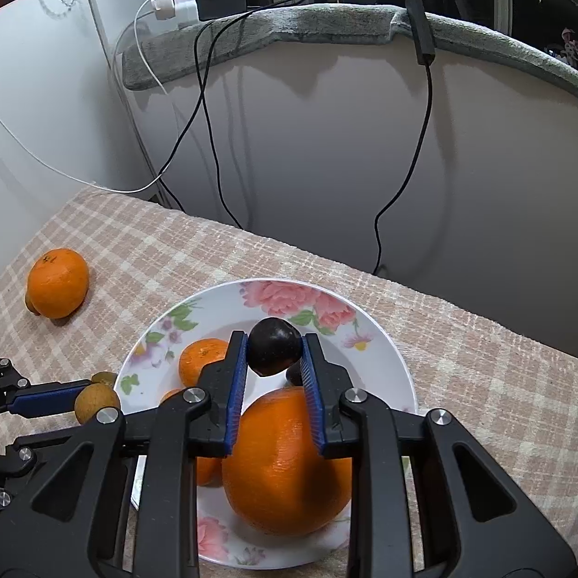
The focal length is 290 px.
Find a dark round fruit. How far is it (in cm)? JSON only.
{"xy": [275, 345], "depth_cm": 10.7}
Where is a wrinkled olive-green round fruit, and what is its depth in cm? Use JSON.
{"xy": [96, 397], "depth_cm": 11.2}
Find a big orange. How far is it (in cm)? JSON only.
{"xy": [281, 487], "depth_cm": 8.4}
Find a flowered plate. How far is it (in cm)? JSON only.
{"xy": [352, 341], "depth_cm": 16.2}
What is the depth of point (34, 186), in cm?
33.0
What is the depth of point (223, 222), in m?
0.550
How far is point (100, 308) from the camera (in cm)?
23.7
